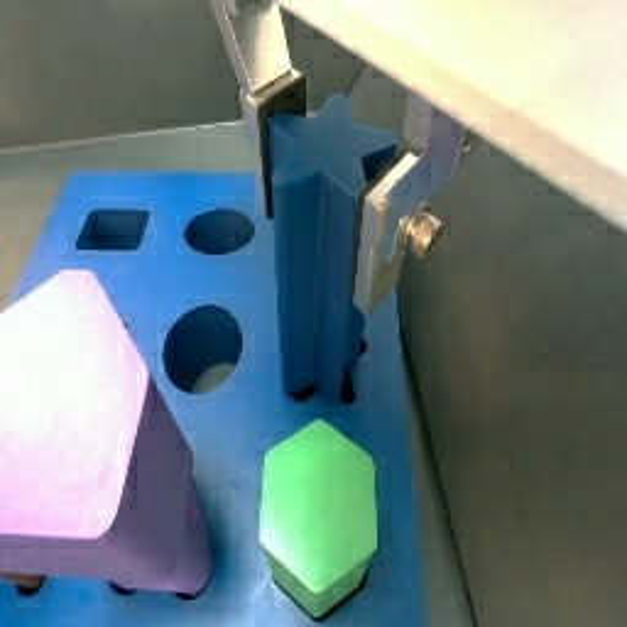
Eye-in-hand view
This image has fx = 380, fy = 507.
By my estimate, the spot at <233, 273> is twenty-three centimetres from the camera.
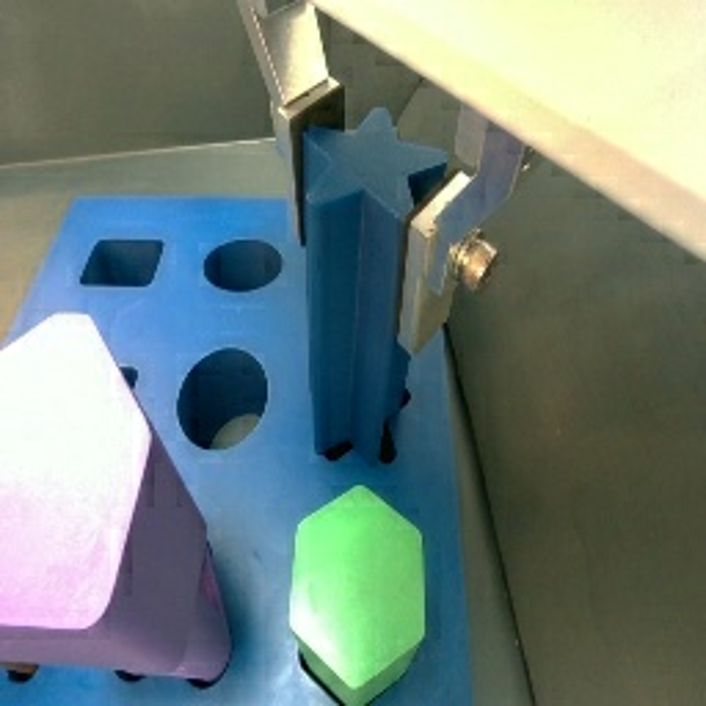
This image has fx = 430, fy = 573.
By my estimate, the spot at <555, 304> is twenty-two centimetres from the camera.
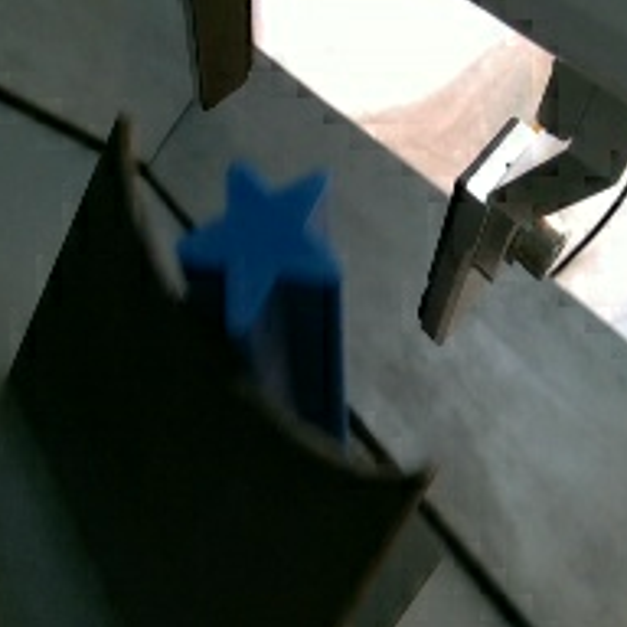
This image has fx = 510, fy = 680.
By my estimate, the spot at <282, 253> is thirteen centimetres from the camera.
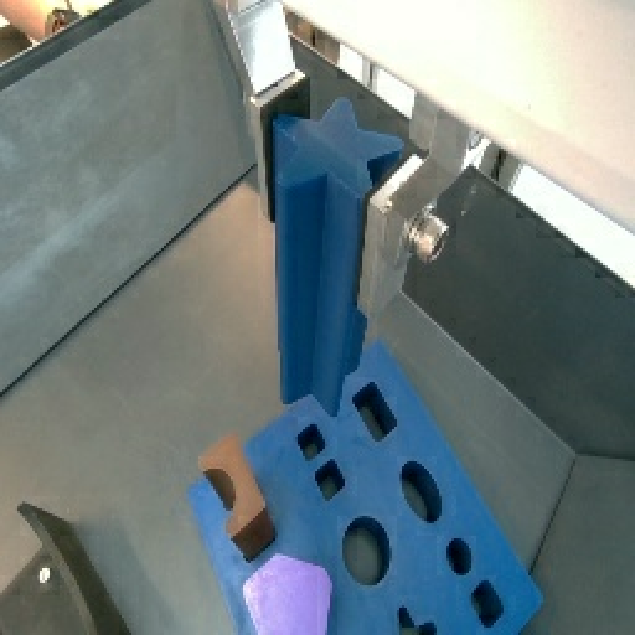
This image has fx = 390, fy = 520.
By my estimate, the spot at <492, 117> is seven centimetres from the camera.
